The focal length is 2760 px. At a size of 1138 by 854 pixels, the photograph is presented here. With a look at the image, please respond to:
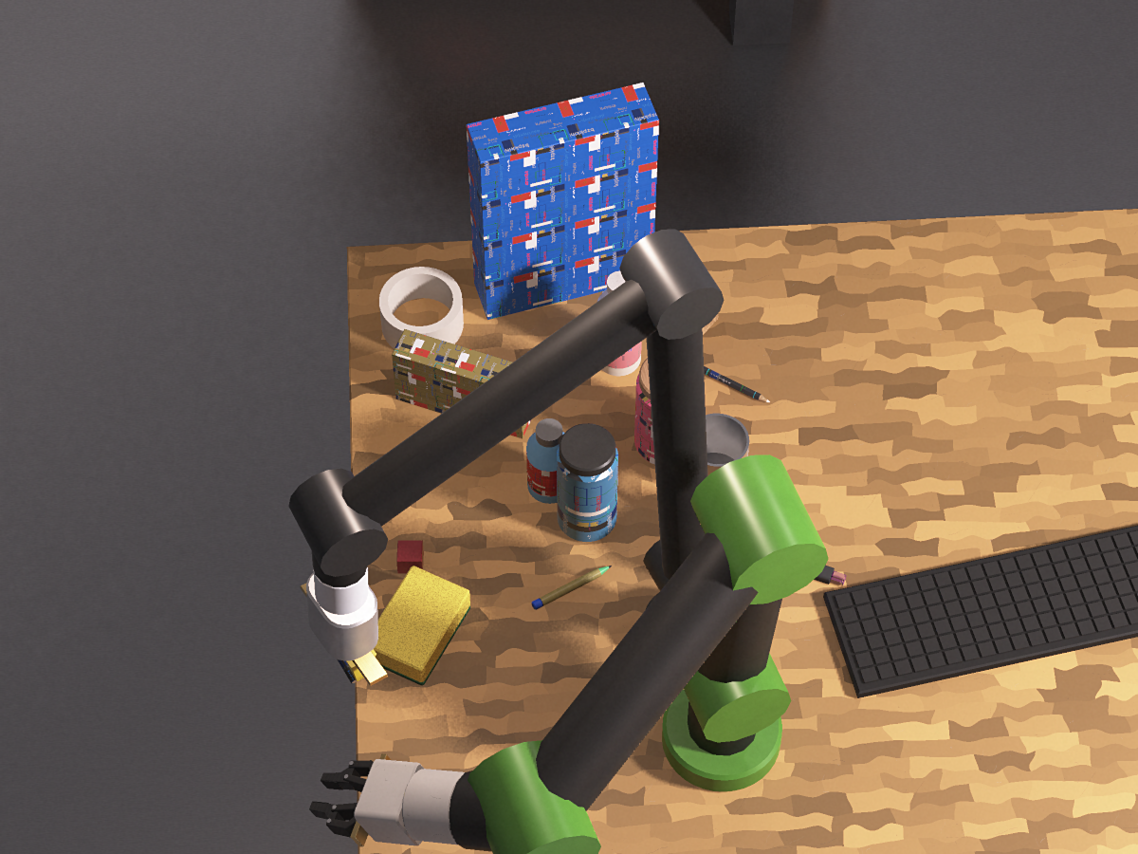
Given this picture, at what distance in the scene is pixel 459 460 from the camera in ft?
8.155

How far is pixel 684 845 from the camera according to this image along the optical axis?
288.6 centimetres

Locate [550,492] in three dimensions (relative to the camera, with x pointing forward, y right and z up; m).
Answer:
(3.101, -0.021, -0.074)

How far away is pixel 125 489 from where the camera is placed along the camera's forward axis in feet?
13.345

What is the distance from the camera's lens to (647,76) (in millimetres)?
4508

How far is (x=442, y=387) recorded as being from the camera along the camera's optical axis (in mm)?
3141

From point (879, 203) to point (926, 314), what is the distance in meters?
1.120

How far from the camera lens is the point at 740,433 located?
309.4cm

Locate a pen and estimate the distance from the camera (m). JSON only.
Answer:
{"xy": [569, 587], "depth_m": 3.048}

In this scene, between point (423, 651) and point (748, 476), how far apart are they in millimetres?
541

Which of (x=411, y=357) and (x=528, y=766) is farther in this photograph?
(x=411, y=357)

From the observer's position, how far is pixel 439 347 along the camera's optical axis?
3.127m

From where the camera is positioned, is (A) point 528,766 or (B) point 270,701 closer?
(A) point 528,766

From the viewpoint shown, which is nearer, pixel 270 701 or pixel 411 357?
pixel 411 357

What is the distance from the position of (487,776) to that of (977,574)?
723 millimetres

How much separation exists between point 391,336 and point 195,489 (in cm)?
93.4

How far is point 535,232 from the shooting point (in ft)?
10.334

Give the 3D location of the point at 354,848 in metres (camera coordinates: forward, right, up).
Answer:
(3.747, -0.292, -0.572)

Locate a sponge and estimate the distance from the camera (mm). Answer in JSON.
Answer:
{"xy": [419, 624], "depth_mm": 2991}
